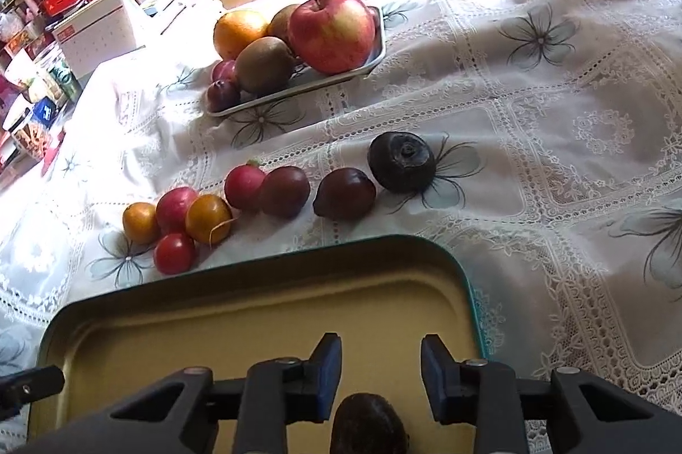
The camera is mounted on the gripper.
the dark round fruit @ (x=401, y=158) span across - 4.4 centimetres.
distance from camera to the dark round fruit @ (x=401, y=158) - 26.9 centimetres.
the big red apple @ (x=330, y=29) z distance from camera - 31.2 centimetres.
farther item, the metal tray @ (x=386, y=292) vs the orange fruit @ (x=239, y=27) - The orange fruit.
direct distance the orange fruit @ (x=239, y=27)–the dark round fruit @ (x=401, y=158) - 27.6 centimetres.
